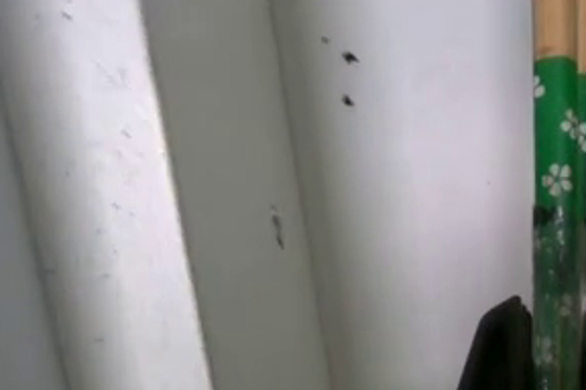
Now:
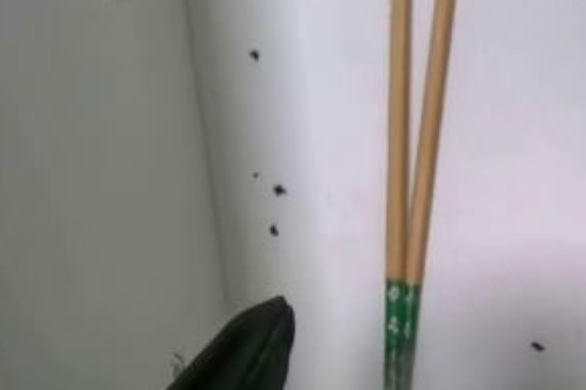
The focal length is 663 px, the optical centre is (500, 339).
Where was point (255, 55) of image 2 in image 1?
out of view
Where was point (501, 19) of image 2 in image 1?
out of view
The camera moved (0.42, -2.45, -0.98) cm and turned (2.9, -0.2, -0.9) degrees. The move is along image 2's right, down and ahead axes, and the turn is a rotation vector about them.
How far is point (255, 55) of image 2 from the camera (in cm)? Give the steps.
In image 1: out of view, so can't triangulate
Depth by eye ≈ 22.0 cm
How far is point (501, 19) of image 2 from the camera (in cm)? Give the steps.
In image 1: out of view, so can't triangulate
Depth by eye ≈ 22.6 cm
